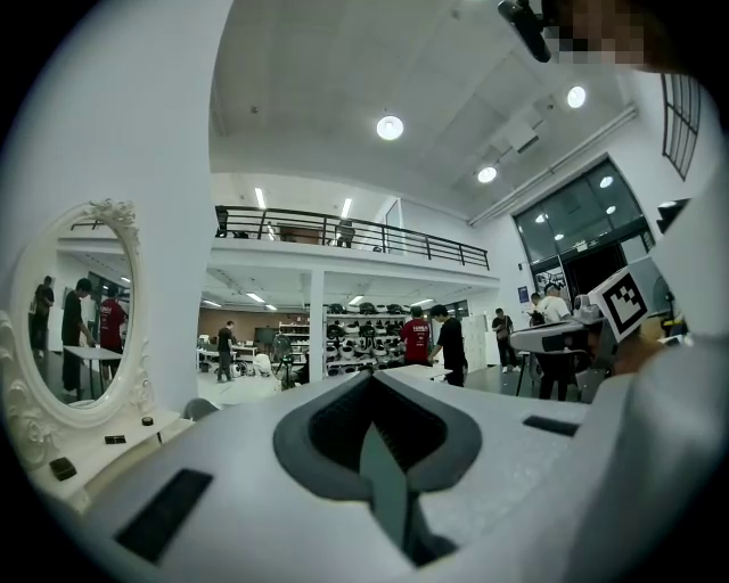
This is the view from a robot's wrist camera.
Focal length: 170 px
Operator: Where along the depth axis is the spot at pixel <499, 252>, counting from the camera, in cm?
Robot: About 468.4cm.
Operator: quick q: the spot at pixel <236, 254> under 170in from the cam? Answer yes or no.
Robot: yes
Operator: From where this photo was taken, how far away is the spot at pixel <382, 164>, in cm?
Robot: It's roughly 375.3cm from the lens.
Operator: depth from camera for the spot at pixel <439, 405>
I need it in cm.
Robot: Roughly 6.3cm from the viewpoint.
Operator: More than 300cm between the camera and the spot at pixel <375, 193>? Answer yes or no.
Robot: yes
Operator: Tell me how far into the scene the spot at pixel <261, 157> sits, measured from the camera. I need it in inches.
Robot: 122.4in, roughly.
